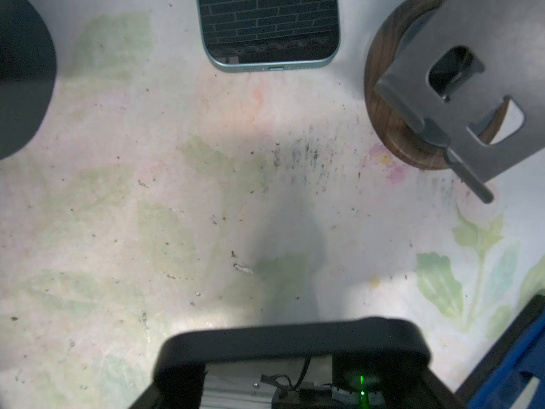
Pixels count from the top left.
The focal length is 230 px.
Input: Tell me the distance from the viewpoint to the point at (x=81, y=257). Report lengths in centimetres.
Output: ~12.8 cm
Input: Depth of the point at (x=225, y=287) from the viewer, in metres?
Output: ~0.133 m
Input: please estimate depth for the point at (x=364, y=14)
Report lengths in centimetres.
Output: ~13.1 cm
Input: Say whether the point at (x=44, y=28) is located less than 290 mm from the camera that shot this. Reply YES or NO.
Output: YES
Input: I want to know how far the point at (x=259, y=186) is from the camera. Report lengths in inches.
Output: ~5.2 in
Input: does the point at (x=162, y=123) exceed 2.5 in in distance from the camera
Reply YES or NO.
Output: YES
